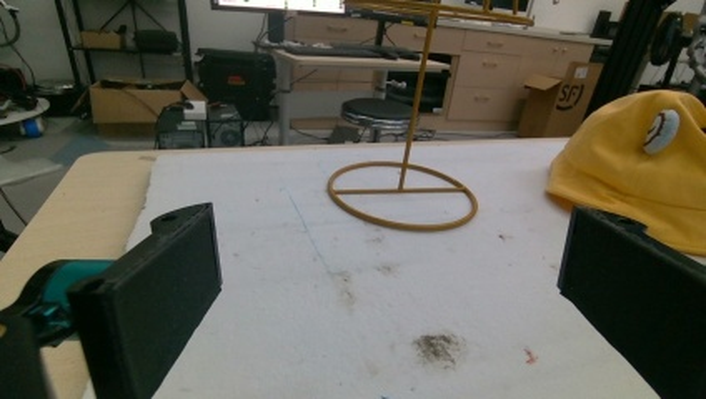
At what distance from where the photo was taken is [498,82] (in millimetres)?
2954

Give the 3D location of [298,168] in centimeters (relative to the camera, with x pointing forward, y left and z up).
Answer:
(42.6, 6.2, 3.5)

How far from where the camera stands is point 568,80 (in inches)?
109.27

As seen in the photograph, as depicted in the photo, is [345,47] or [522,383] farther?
[345,47]

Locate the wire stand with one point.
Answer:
(405, 195)

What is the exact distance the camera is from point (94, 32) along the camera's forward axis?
2.46 metres

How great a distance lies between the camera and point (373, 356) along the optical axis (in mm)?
198

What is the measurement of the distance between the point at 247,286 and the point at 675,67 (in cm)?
463.6

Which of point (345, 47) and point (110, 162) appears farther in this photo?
point (345, 47)

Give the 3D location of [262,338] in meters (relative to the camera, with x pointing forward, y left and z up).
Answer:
(0.203, 0.050, -0.079)

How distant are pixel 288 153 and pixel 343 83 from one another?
2.12 meters

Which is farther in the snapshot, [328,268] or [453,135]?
[453,135]

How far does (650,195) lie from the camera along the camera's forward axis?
361 mm

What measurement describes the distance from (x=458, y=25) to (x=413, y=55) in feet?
3.94

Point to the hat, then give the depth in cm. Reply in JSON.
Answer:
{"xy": [636, 170], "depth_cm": 36.7}

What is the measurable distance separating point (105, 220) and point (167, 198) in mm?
55

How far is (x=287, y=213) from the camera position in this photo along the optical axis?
32.8cm

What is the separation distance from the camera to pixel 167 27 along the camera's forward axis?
8.950 feet

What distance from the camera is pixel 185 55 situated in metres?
2.58
